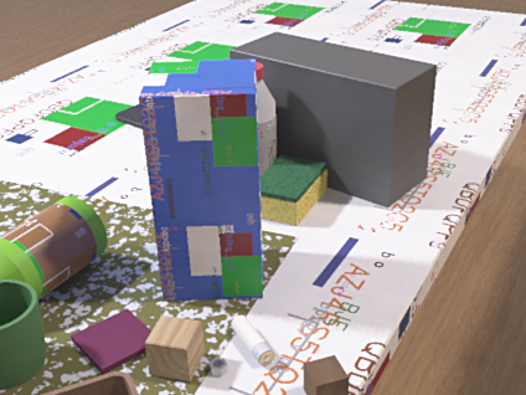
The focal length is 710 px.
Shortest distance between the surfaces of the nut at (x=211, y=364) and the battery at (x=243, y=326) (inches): 0.9
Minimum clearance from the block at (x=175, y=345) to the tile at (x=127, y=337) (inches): 0.2
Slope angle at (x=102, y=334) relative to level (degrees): 0
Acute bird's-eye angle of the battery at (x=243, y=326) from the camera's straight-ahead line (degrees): 27
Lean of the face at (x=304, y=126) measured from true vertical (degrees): 0
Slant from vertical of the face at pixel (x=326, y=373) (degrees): 90
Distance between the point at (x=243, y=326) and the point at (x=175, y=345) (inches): 2.7
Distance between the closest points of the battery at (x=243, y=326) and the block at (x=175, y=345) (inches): 1.2
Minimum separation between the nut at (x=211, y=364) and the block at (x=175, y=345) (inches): 0.4
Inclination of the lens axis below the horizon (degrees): 29
